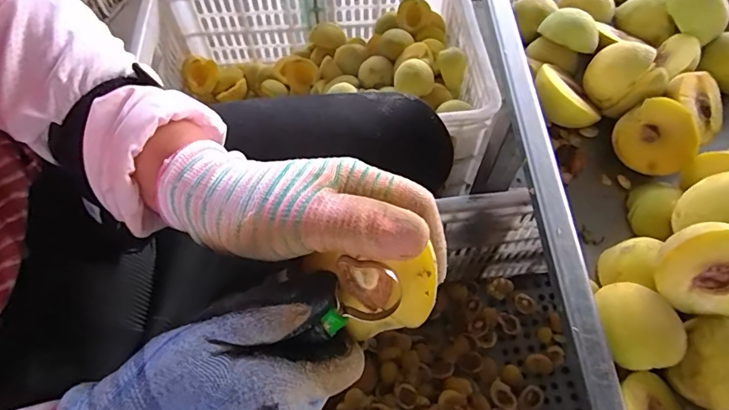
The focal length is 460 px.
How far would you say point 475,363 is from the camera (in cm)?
68.9

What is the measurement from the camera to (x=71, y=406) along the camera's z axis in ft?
0.673

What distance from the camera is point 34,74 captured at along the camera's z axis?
254mm

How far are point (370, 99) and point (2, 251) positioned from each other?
12.60 inches

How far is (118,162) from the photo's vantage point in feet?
0.776

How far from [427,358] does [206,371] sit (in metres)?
0.551

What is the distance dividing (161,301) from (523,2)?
1.506 ft

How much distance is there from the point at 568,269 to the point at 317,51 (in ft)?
2.097

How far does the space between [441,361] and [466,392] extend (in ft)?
0.180

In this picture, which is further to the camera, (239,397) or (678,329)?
(678,329)

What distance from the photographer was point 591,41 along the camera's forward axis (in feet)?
1.424

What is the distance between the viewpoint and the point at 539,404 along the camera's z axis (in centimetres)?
66.8

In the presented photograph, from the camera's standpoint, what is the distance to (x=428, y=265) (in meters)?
0.212

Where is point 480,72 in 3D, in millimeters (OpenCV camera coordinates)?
(171, -194, 667)

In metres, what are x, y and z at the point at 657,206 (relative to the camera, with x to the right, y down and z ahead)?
(0.246, 0.001, 0.379)

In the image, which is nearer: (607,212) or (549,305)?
(607,212)

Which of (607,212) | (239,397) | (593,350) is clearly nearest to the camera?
(239,397)

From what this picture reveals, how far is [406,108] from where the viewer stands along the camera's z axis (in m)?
0.469

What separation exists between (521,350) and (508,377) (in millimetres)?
49

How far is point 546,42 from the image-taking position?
45.5 cm

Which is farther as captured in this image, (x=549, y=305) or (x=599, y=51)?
(x=549, y=305)

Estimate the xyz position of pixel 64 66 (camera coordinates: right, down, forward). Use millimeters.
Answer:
(-165, -76, 255)

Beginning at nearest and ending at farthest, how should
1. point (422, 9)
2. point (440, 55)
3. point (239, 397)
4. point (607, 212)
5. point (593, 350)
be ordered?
point (239, 397)
point (593, 350)
point (607, 212)
point (440, 55)
point (422, 9)
